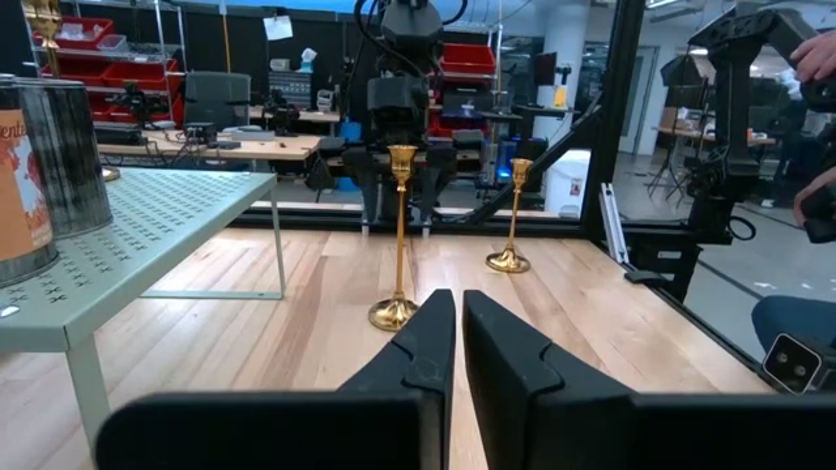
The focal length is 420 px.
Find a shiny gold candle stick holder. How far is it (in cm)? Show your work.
Pixel: (389, 312)
Edges: (390, 331), (412, 147)
Span in the image = √((412 − 390)² + (331 − 147)²) = 185 px
Actual span ≈ 19.8 cm
Depth = focal length × actual span ÷ span in the image = 420 × 19.8 ÷ 185 = 45.0 cm
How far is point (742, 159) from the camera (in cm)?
71.1
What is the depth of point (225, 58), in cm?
316.3
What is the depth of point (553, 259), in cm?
68.8
